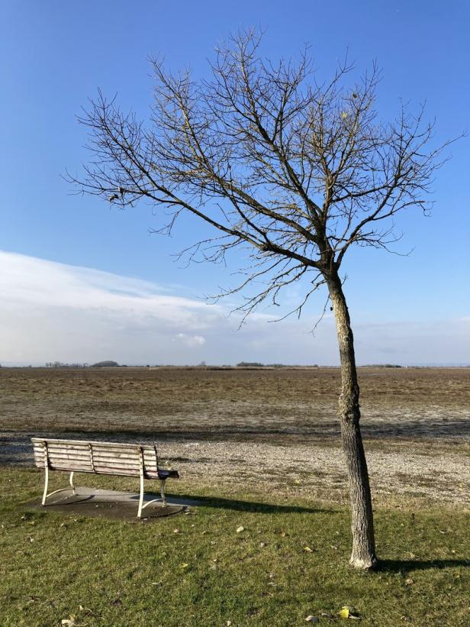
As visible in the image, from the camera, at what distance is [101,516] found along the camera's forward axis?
699 cm

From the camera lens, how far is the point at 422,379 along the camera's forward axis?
6581 centimetres

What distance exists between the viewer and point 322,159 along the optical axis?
5637mm

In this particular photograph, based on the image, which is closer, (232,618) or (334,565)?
(232,618)

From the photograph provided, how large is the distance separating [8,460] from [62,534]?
6308 millimetres

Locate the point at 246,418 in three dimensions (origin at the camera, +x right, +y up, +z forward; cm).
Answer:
(50, -468, 2294)

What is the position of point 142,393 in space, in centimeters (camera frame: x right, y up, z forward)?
(-702, -607, 3878)

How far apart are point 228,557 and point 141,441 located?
32.4 feet

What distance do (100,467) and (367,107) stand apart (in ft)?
19.6

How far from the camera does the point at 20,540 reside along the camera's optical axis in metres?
6.01

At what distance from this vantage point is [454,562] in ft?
17.6

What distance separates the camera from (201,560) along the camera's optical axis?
5367 millimetres

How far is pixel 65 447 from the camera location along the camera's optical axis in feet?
25.6

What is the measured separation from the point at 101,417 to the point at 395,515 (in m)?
17.4

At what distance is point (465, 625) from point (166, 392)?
36425mm

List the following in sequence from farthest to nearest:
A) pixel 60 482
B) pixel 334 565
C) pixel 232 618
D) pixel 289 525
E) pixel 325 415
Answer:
pixel 325 415
pixel 60 482
pixel 289 525
pixel 334 565
pixel 232 618

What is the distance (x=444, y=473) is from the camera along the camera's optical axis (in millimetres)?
11141

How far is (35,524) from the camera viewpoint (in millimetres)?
6648

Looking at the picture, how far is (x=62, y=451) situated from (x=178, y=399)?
26.2 m

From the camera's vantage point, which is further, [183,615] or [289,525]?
[289,525]

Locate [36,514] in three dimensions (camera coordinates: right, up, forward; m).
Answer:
(-2.76, -2.79, 7.11)

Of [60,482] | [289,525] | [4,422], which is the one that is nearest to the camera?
[289,525]

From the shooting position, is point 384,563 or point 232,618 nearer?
point 232,618
